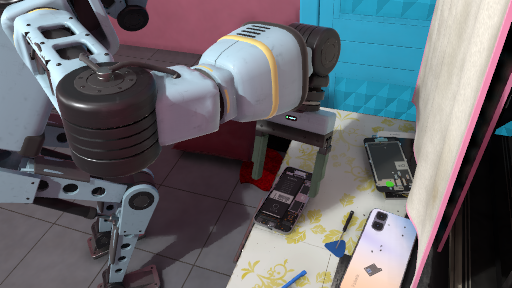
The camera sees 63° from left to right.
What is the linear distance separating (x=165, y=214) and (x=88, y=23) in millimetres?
991

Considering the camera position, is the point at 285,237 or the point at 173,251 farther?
the point at 173,251

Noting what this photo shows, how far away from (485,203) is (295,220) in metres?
0.300

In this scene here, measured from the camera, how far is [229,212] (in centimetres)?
159.0

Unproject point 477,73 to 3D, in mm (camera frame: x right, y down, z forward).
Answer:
(190, -60, 357)

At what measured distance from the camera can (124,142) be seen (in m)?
0.406

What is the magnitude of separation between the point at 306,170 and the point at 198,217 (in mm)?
915

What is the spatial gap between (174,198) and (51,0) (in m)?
1.167

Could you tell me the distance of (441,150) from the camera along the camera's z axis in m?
0.492

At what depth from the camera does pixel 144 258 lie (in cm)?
146.1

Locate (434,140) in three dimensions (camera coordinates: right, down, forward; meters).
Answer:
(0.223, -0.004, 0.520)

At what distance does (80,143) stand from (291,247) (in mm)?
357

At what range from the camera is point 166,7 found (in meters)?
2.394

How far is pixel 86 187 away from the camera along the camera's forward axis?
3.365 ft

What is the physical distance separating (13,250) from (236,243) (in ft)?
2.688

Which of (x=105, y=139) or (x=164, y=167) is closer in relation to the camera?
(x=105, y=139)

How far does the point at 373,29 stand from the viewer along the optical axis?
1120mm

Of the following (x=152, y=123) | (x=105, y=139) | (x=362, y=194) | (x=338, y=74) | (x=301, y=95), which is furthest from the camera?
(x=338, y=74)

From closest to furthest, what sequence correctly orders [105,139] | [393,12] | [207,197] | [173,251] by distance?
[105,139] < [393,12] < [173,251] < [207,197]

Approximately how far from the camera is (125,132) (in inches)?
15.75

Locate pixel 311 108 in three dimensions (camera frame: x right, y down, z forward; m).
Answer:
(0.081, -0.052, 0.609)

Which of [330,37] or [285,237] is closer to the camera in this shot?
[330,37]

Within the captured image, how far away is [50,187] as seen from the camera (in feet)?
3.237
